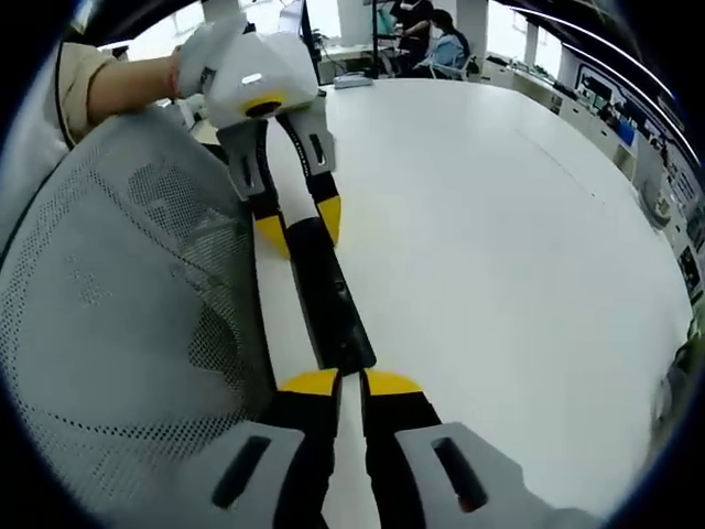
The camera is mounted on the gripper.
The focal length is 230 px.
What's the depth to pixel (x=404, y=192) in cm?
25.6 cm.

How far apart, point to point, are pixel (x=447, y=260) and pixel (x=267, y=308) in cm?
16.9 cm.

Give me the depth of pixel (x=447, y=260). Answer in cm.
20.2 cm.

